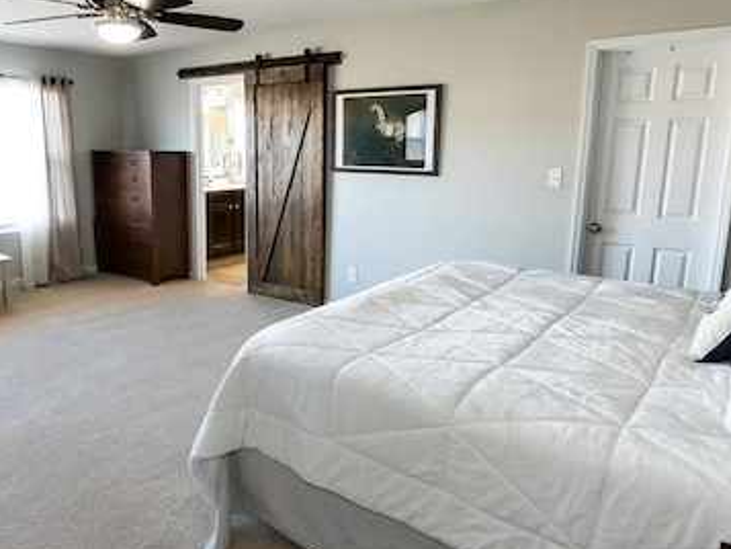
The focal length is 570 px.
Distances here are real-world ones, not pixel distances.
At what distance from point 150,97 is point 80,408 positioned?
13.6 ft

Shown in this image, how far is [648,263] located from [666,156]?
0.67 metres

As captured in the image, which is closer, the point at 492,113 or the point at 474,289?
the point at 474,289

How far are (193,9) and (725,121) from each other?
3.51m

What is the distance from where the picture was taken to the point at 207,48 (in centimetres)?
537

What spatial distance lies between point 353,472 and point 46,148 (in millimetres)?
5228

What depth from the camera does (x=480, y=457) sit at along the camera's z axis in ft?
5.16

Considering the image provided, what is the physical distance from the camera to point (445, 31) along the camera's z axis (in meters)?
4.23

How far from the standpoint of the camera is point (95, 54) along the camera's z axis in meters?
5.79

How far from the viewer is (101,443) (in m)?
2.67

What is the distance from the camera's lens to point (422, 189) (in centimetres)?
454

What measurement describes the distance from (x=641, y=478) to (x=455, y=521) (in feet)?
1.59

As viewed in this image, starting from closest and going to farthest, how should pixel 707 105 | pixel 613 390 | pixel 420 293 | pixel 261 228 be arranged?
pixel 613 390, pixel 420 293, pixel 707 105, pixel 261 228

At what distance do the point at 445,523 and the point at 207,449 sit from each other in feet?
2.76

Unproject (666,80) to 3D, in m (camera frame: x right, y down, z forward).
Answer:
(1.78, -1.18, 3.69)

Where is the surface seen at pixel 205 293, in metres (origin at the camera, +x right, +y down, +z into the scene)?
(-1.61, 0.19, 5.47)

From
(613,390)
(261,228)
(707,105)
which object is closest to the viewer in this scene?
(613,390)

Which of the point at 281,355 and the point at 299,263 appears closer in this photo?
the point at 281,355

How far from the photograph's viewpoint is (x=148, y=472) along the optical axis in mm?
2472

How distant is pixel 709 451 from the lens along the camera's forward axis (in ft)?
4.78

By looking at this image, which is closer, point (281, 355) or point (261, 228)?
point (281, 355)

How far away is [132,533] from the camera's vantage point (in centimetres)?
208

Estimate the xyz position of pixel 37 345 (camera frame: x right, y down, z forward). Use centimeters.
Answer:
(-239, 51, 386)
